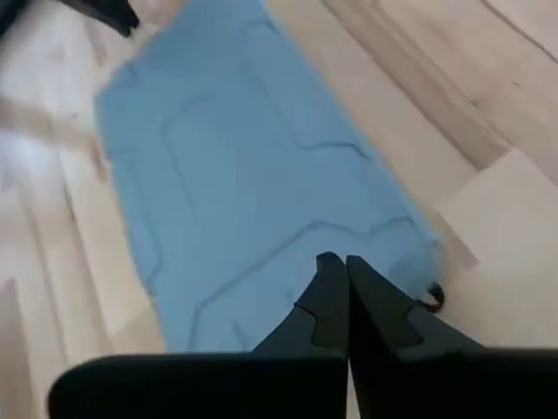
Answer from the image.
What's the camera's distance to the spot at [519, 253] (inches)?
5.9 in
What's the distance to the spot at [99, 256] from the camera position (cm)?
29.1 cm
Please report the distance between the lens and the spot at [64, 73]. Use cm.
37.8 cm
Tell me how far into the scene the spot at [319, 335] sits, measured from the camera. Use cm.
6.2 cm
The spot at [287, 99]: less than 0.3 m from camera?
yes
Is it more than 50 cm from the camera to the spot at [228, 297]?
no
